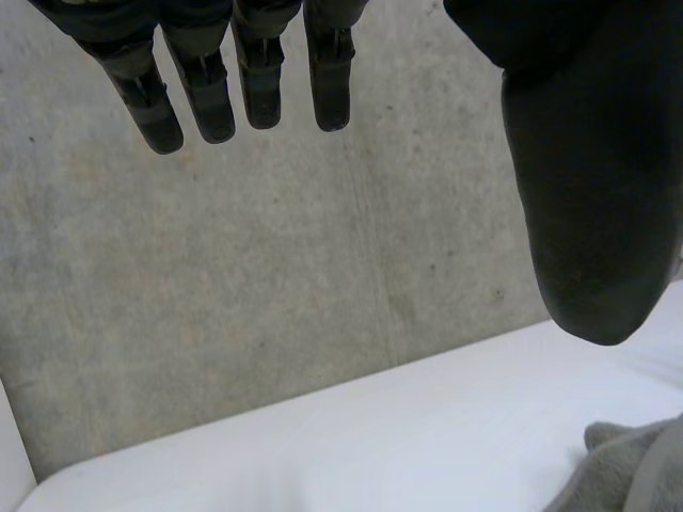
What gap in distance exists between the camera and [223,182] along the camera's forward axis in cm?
63.4

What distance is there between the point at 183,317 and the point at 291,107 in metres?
0.364

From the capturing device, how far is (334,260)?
0.682 meters

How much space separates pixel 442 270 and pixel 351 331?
0.188 m

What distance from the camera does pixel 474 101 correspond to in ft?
2.323

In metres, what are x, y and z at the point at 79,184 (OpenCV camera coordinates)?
(-0.375, -0.108, 0.592)

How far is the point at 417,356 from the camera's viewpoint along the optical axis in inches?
28.65

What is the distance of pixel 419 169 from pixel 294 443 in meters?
0.465

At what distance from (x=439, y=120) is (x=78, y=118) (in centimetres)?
54.6

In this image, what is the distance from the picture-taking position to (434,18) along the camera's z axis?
67.9 centimetres

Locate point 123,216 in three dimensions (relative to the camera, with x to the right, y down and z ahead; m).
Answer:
(-0.320, -0.064, 0.608)

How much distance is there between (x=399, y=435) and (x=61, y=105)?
0.645 meters

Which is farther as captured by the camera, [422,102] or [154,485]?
[422,102]

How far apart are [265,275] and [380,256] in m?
0.191

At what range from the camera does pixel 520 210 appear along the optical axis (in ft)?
2.450

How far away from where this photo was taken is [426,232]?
71.2 cm

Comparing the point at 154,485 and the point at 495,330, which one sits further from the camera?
the point at 495,330

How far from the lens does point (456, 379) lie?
2.103 feet

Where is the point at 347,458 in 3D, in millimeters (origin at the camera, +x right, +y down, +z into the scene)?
(6, 248, 521)

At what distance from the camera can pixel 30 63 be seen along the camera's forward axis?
566mm
